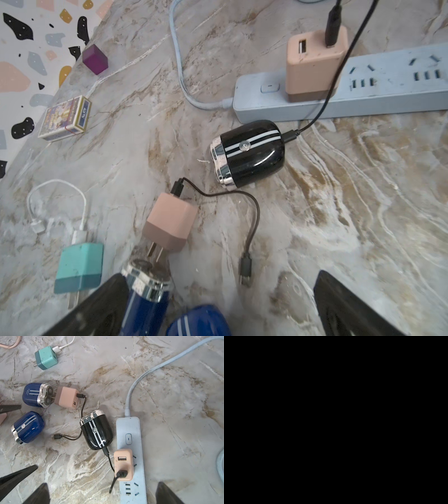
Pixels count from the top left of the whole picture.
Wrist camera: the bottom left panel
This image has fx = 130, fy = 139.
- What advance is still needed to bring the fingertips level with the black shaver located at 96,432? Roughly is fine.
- 151 mm.
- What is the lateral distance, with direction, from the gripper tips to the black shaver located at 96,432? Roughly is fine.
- 14 mm to the left.
